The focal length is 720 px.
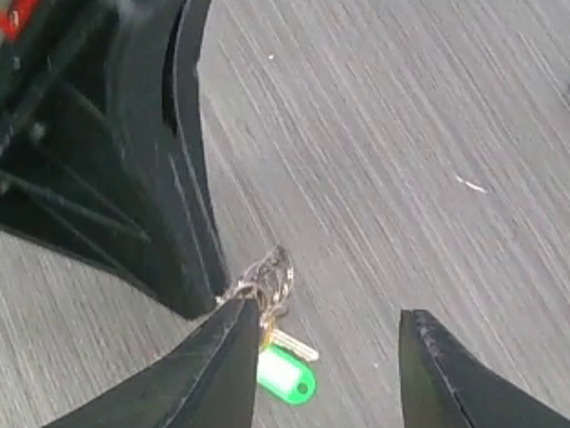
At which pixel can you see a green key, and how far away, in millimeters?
[283,376], 389 millimeters

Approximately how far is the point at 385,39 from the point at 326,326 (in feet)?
0.728

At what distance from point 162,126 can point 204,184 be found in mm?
29

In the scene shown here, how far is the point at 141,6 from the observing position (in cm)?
14.7

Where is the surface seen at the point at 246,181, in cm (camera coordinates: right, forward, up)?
(-2.3, 43.8, 2.0)

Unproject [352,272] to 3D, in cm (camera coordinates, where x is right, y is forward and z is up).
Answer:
(4.1, 42.6, -3.5)

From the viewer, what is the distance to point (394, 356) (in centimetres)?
40.8

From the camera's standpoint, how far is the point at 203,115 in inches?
17.82

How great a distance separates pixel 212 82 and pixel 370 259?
0.152m

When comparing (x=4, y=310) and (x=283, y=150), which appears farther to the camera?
(x=283, y=150)

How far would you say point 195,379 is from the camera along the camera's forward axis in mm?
100

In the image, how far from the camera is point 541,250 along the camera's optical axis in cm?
46.1

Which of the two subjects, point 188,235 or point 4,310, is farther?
point 4,310

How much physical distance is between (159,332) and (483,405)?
0.316 metres

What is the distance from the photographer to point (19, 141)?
0.190 m

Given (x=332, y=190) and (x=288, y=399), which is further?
(x=332, y=190)

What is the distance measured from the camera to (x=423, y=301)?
42.7cm

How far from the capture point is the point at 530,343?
0.429 metres
